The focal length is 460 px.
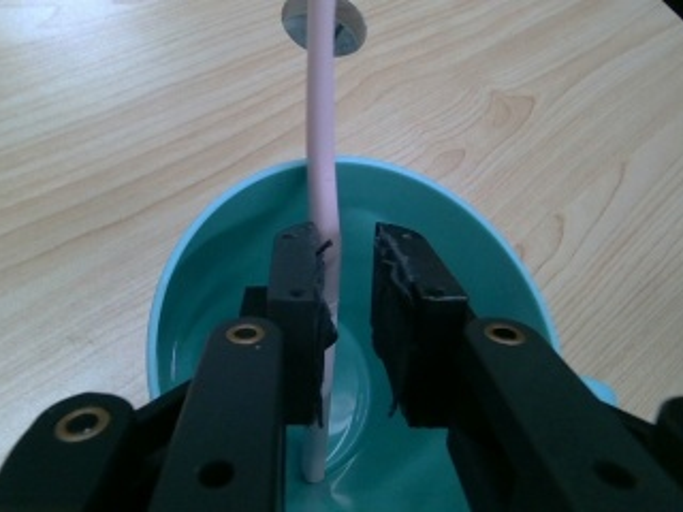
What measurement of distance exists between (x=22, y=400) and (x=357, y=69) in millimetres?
225

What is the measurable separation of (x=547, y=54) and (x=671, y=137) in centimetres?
9.5

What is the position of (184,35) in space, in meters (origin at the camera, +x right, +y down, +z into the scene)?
(-0.082, -0.115, 0.234)

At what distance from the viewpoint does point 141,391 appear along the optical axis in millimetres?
167

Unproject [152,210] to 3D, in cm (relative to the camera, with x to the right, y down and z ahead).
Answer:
(-8.2, -2.0, 19.4)

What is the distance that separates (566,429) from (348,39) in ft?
0.837

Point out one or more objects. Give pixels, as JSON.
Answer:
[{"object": "pale pink stick", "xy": [323, 161]}]

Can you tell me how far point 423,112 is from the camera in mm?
263

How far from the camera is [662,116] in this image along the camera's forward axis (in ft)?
1.053

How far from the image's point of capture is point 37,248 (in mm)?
174

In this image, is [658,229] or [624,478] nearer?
[624,478]

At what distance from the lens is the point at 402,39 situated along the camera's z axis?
280 mm

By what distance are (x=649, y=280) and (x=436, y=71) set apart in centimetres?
16.5

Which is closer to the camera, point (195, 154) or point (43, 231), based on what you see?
point (43, 231)

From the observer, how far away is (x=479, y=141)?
266 mm

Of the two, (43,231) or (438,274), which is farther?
(43,231)

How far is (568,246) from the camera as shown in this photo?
10.08 inches

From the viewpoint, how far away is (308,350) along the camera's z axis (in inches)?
3.02
